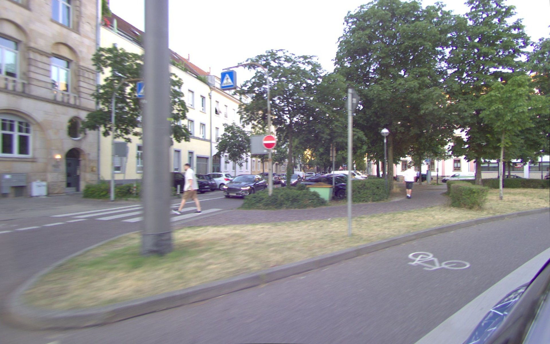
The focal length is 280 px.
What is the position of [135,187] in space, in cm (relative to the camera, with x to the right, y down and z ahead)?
(-767, 101, 1611)

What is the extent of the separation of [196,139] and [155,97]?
94.5ft

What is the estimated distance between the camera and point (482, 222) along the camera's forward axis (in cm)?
774

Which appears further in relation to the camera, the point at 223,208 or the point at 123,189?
the point at 123,189

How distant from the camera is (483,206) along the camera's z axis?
32.2 feet

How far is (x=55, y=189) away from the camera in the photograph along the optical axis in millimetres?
17334

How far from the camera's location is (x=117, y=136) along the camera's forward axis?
72.2 ft

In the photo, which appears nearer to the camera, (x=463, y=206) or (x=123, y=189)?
(x=463, y=206)

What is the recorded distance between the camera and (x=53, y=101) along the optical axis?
1725 centimetres

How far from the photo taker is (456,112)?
17752 mm

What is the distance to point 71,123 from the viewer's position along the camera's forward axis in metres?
20.8

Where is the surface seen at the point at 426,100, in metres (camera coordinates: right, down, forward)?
(8.38, -3.56, 15.40)

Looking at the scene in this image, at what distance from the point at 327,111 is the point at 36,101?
54.5ft

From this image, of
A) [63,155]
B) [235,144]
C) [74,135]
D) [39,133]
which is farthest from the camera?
[235,144]

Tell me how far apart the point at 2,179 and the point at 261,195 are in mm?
13672

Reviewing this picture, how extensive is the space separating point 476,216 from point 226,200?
11.4 m

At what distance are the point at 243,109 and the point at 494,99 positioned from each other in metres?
11.8

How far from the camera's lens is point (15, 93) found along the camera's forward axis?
50.6ft

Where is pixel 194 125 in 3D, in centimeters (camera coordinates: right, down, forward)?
(-870, -465, 3215)

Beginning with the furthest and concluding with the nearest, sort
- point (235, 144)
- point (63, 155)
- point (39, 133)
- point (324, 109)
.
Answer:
1. point (235, 144)
2. point (63, 155)
3. point (39, 133)
4. point (324, 109)

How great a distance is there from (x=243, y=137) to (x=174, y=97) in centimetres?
2548

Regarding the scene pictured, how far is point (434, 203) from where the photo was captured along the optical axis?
39.2ft

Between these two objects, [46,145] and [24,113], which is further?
[46,145]
